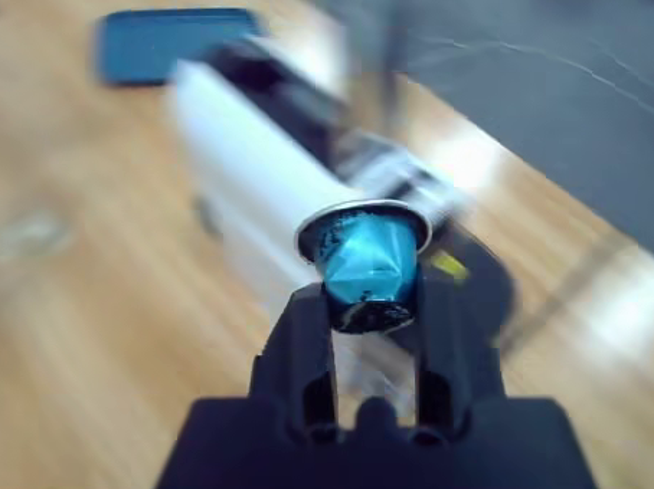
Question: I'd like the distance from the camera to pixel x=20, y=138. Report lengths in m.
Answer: 0.565 metres.

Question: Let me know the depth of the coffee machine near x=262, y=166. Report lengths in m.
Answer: 0.280 metres.

